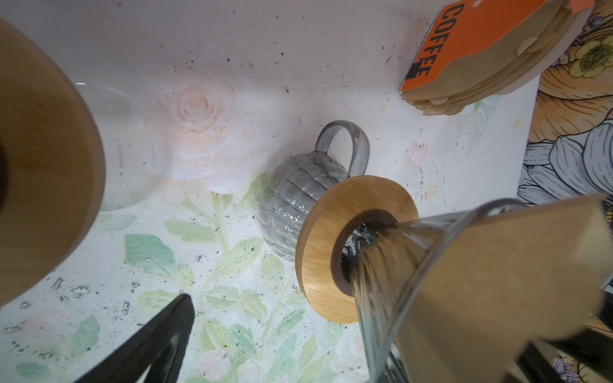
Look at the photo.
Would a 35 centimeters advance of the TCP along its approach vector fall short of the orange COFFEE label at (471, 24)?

no

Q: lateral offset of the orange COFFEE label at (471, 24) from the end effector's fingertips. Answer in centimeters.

18.2 centimeters right

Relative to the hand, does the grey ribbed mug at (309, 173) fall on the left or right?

right

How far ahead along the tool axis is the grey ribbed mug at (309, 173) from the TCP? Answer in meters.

0.109 meters

